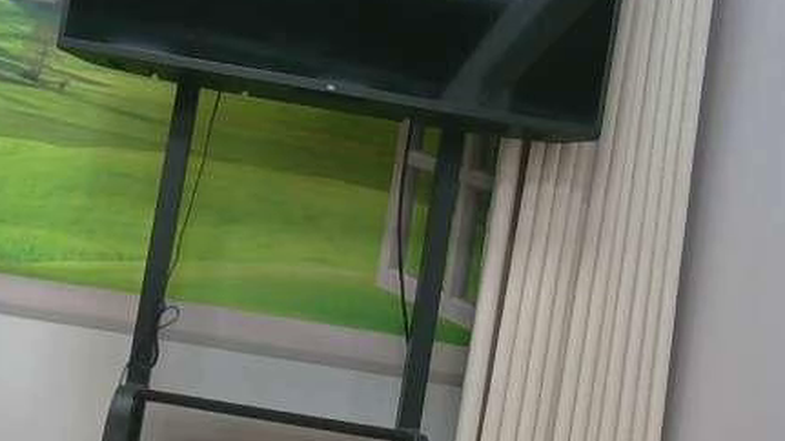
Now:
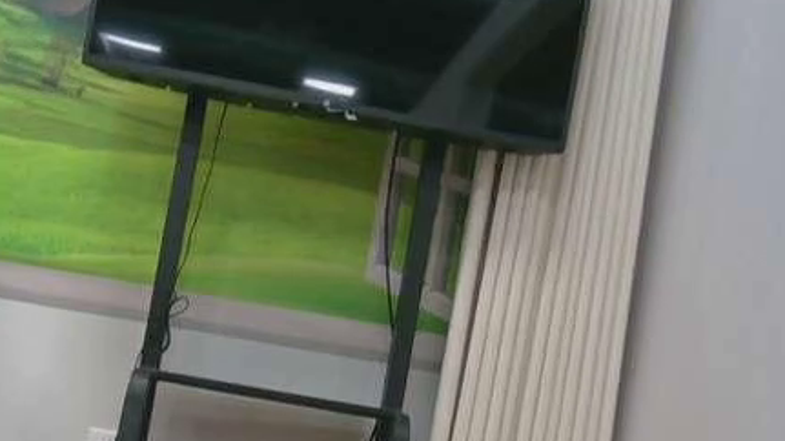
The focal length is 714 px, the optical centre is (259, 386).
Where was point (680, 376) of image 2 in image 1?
[740, 389]
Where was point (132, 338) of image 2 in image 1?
[118, 352]
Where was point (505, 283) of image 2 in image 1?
[534, 286]
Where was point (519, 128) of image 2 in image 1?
[549, 113]
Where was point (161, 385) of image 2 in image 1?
[150, 405]
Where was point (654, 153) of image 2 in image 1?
[699, 140]
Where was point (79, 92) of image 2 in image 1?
[61, 85]
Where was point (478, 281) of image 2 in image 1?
[503, 285]
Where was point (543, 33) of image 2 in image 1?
[573, 5]
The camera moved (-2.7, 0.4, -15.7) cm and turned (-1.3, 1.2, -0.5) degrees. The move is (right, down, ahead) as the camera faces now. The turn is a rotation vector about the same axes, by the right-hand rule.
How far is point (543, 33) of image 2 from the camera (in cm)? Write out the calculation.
Same point in image 1: (573, 5)
Lens distortion: small
Without the rotation = (573, 5) rotated by (1.3, -1.2, 0.5) degrees = (562, -10)
Disparity in y = -10 − 33 = -43 px
Pixels from centre = -10 − 386 = -396 px
Depth = (focal length × move down − pixels from centre × move ahead) ÷ disparity = (714 × 0.4 − (-396) × (-15.7)) ÷ (-43) = (285.6 − 6217.2) ÷ (-43) = -5931.6 ÷ (-43) = 137.9 cm
